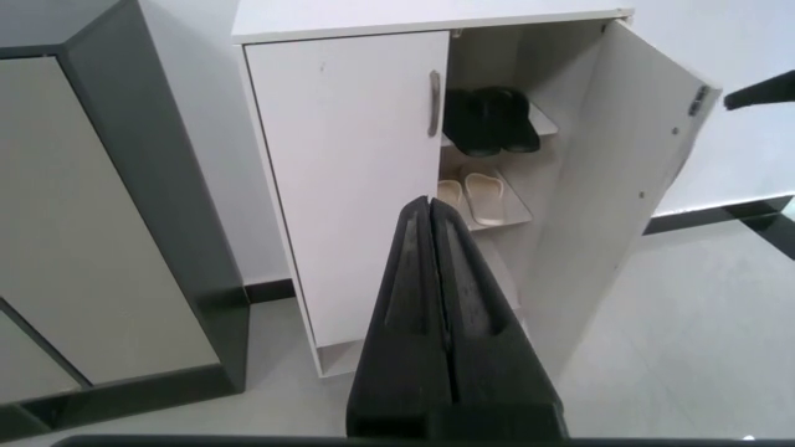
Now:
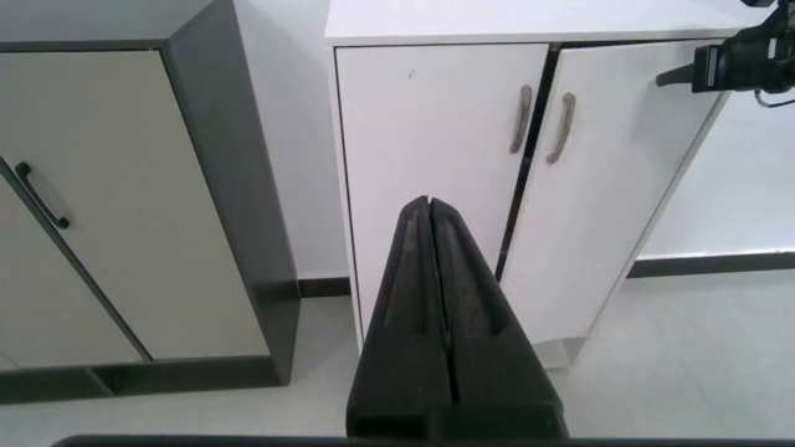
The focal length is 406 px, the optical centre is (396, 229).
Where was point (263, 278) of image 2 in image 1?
[206, 288]
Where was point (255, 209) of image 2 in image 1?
[187, 216]
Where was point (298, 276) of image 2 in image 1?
[245, 282]
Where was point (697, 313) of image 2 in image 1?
[624, 274]
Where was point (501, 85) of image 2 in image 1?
[410, 72]
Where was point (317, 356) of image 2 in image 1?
[271, 360]
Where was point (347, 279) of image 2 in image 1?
[290, 281]
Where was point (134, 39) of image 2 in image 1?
[25, 45]
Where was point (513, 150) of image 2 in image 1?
[431, 134]
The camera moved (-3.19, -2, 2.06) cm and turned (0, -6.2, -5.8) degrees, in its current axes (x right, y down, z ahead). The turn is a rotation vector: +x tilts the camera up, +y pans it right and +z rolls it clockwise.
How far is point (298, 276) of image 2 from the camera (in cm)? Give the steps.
In image 1: (245, 282)
Lens distortion: small
Corrected for the turn = (245, 282) rotated by (0, 6.2, 5.8) degrees = (289, 267)
Shift in x = 289 - 298 = -9 px, too small to triangulate
Depth by eye ~ 102.7 cm
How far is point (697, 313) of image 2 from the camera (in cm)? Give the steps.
In image 1: (624, 274)
Lens distortion: small
Corrected for the turn = (624, 274) rotated by (0, 6.2, 5.8) degrees = (679, 304)
Shift in x = 679 - 697 = -18 px
Pixels from centre = 679 - 396 = 283 px
Depth = (focal length * move right - pixels from centre * move ahead) / shift = (406 * (-3.19) - 283 * 2.06) / (-18) = (-1295.14 - 582.98) / (-18) = -1878.12 / (-18) = 104.3 cm
